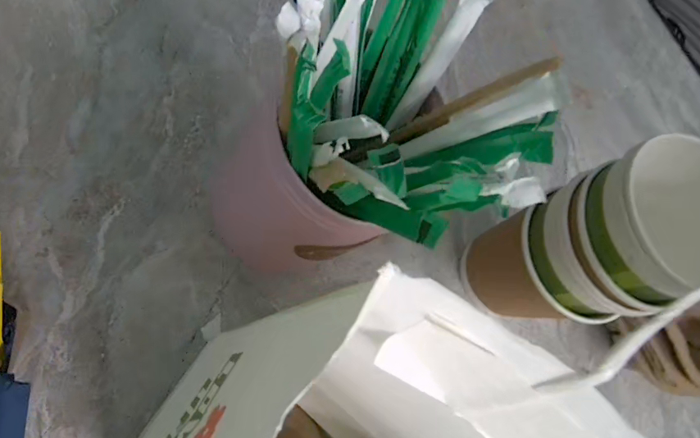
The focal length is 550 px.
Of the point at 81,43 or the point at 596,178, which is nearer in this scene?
the point at 596,178

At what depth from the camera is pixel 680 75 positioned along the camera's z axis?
650 mm

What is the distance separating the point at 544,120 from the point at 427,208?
0.217 ft

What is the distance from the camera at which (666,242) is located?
34.3cm

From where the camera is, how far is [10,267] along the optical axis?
34.3 cm

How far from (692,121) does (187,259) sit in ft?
1.703

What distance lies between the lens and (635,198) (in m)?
0.341

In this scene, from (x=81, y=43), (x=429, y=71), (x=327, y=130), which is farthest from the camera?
(x=81, y=43)

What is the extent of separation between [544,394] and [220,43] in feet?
1.189

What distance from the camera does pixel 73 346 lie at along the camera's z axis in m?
0.351

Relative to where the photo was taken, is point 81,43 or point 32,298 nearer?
point 32,298

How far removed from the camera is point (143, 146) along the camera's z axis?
403 mm

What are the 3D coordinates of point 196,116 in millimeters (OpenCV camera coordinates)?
(-125, -77, 426)

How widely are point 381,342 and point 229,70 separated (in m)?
0.305

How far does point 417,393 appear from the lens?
0.753ft

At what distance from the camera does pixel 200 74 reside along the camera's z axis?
0.436m

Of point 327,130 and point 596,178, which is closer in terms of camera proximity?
point 327,130

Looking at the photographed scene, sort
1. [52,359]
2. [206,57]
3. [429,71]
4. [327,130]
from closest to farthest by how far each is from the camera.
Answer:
[327,130] < [429,71] < [52,359] < [206,57]

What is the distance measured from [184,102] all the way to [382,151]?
22.7cm

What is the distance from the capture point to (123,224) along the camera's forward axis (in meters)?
0.383

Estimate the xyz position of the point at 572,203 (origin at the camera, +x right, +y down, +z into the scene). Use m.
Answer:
(0.128, -0.010, 0.380)

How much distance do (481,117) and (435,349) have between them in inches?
5.14

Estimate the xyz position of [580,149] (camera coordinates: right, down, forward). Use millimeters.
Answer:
(201, -61, 574)
